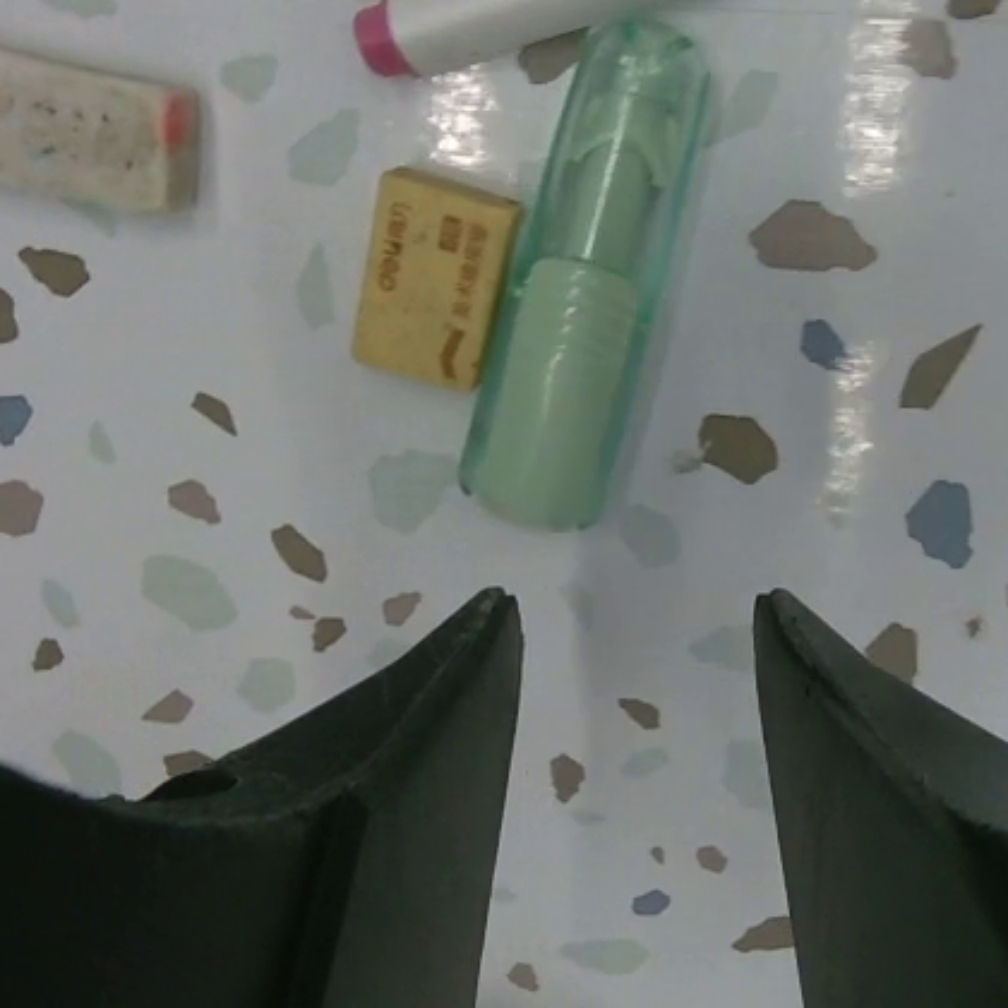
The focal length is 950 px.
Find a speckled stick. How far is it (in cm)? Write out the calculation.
Location: (13, 116)
Opposite edges: (9, 187), (38, 56)
Apparent size = √((38 - 9)² + (187 - 56)²) = 134 px
Actual size ≈ 2.1 cm
Depth = focal length · actual size / apparent size = 950 · 2.1 / 134 = 14.9 cm
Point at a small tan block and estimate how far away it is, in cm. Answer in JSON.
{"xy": [435, 274], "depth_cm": 15.4}
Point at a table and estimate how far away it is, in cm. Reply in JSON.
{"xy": [637, 620], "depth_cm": 19.2}
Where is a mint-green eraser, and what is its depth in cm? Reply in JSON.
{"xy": [589, 272], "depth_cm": 15.3}
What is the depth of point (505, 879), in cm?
22.5
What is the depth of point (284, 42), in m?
0.152
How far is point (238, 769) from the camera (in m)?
0.076
